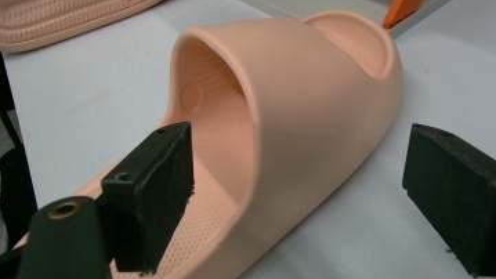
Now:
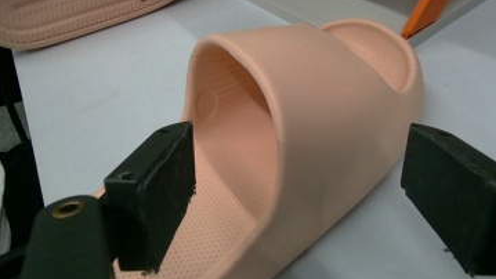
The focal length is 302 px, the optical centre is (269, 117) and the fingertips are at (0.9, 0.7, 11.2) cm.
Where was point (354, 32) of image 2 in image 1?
[335, 23]
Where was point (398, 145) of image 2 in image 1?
[378, 130]
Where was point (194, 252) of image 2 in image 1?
[179, 237]
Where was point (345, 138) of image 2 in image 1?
[323, 124]
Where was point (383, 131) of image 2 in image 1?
[361, 117]
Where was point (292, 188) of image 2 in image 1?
[271, 172]
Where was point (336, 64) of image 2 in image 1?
[312, 53]
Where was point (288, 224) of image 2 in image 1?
[270, 205]
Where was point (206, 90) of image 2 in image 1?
[190, 83]
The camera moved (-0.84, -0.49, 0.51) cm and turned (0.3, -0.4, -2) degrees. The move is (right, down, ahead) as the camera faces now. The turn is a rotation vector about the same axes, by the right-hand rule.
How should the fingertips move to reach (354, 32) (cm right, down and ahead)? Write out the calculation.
In image 1: (335, 23)
Lens distortion: small
Without the rotation = (335, 23) rotated by (-0.3, 0.4, 2) degrees = (340, 27)
Shift in x = 340 - 354 = -14 px
Pixels from centre = 340 - 269 = 71 px
Depth = (focal length · move right - pixels from centre · move ahead) / shift = (302 · (-0.84) - 71 · 0.51) / (-14) = (-253.68 - 36.21) / (-14) = -289.89 / (-14) = 20.7 cm
Right of the camera = (x - centre x) · depth / focal length = (354 - 269) · 20.7 / 302 = 5.8 cm
Down from the camera = (y - centre y) · depth / focal length = (32 - 117) · 20.7 / 302 = -5.8 cm
Offset = (right, down, depth) - fingertips = (5.8, -5.8, 20.7) - (0.9, 0.7, 11.2) = (4.9, -6.5, 9.5) cm
Between the fingers? no
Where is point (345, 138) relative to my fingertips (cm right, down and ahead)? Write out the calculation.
In image 1: (323, 124)
Lens distortion: small
Without the rotation = (323, 124) rotated by (-0.3, 0.4, 2) degrees = (325, 128)
Shift in x = 325 - 345 = -20 px
Pixels from centre = 325 - 269 = 56 px
Depth = (focal length · move right - pixels from centre · move ahead) / shift = (302 · (-0.84) - 56 · 0.51) / (-20) = (-253.68 - 28.56) / (-20) = -282.24 / (-20) = 14.1 cm
Right of the camera = (x - centre x) · depth / focal length = (345 - 269) · 14.1 / 302 = 3.5 cm
Down from the camera = (y - centre y) · depth / focal length = (138 - 117) · 14.1 / 302 = 1.0 cm
Offset = (right, down, depth) - fingertips = (3.5, 1.0, 14.1) - (0.9, 0.7, 11.2) = (2.6, 0.3, 2.9) cm
Between the fingers? no
